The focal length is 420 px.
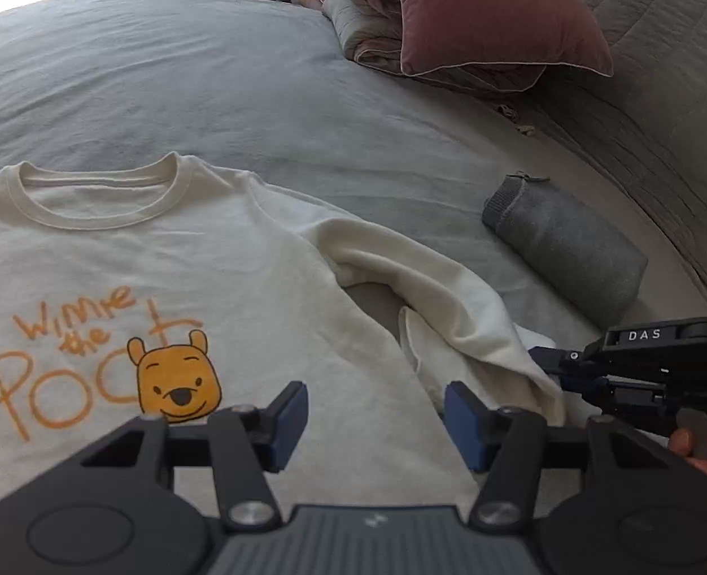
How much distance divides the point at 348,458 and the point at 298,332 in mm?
83

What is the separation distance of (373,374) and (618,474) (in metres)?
0.182

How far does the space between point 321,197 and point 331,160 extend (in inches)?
3.00

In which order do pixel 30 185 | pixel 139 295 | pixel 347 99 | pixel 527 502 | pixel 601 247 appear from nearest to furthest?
pixel 527 502
pixel 139 295
pixel 30 185
pixel 601 247
pixel 347 99

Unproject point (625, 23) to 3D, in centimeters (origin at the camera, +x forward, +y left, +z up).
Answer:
(70.9, -64.3, 64.1)

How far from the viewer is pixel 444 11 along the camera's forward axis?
606mm

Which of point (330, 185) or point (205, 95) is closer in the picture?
point (330, 185)

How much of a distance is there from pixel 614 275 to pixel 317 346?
31.3cm

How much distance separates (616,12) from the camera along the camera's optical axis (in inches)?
28.61

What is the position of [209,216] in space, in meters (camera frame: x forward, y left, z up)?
(0.305, 0.110, 0.054)

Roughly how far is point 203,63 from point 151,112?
212 mm

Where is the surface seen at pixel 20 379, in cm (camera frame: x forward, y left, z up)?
(16.5, 17.4, -4.7)

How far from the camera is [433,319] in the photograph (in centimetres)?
27.9

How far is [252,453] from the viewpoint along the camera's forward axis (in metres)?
0.081

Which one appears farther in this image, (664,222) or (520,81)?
(520,81)

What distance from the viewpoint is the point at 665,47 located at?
622 mm

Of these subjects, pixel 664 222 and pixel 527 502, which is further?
pixel 664 222

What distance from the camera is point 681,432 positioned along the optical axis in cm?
19.8

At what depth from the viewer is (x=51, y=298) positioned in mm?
205

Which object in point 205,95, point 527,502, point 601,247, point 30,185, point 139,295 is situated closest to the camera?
point 527,502

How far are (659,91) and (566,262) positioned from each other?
61.3 cm

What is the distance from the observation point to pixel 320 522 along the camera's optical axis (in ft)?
0.192

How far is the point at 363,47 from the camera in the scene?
0.773m
